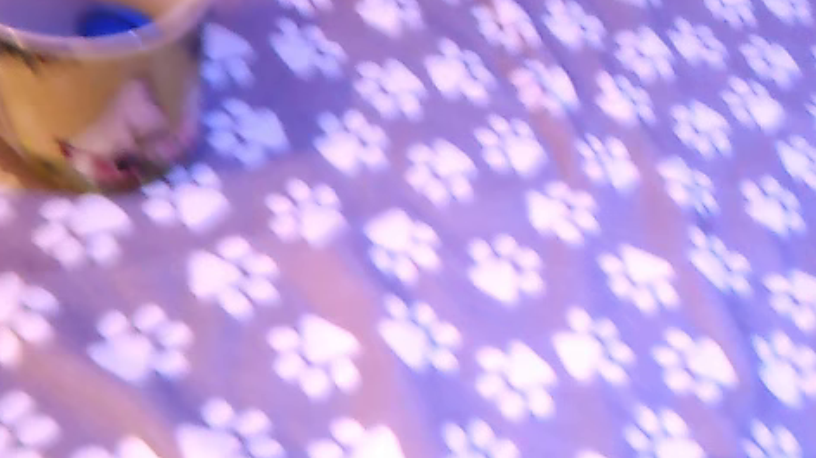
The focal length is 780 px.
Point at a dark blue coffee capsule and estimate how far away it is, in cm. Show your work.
Location: (114, 21)
Edge pixels: (80, 20), (149, 20)
Size in pixels = 149 − 80 = 69 px
Real size ≈ 2.7 cm
Depth = focal length × real size ÷ size in pixels = 780 × 2.7 ÷ 69 = 30.5 cm
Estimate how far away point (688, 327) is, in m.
0.32
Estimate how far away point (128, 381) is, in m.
0.26
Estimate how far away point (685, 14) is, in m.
0.43
